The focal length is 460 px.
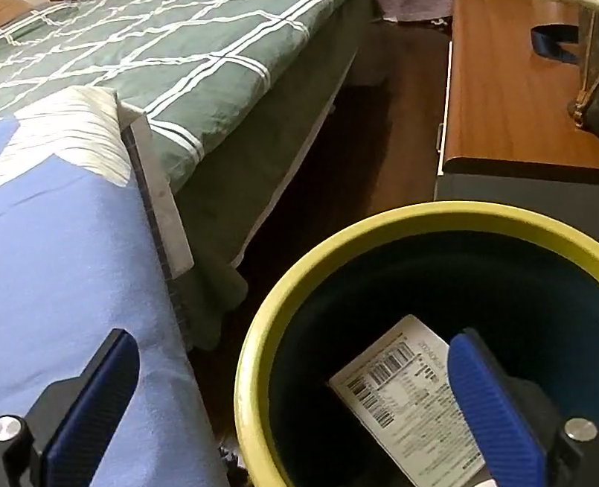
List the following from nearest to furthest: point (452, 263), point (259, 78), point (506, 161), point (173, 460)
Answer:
point (173, 460)
point (452, 263)
point (506, 161)
point (259, 78)

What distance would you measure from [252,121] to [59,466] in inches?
37.26

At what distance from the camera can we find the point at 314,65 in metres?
1.286

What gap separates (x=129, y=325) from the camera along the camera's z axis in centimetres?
20.2

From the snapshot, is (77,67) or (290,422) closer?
(290,422)

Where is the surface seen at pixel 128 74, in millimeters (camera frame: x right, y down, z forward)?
(-418, -410, 1010)

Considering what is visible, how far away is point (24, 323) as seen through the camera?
0.206 m

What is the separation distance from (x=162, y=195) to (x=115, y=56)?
87.3cm

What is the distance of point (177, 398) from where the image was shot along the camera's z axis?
0.181m

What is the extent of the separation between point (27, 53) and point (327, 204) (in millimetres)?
1488

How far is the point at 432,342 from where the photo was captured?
298 mm

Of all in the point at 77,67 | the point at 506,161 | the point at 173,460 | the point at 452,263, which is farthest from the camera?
the point at 77,67

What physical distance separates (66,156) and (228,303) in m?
0.534

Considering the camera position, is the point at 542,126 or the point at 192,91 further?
the point at 192,91

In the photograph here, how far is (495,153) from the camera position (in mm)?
537

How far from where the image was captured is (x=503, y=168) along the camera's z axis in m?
0.529

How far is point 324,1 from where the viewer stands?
128.3 centimetres

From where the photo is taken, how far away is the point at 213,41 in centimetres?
104.9

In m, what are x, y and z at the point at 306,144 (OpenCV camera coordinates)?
(0.022, -0.286, 1.301)

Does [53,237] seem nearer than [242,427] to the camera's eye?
No

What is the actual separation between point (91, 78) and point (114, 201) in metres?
0.979

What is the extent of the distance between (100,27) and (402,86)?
4.640 ft

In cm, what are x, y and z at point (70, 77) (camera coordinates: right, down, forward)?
(-66.0, -46.9, 113.8)
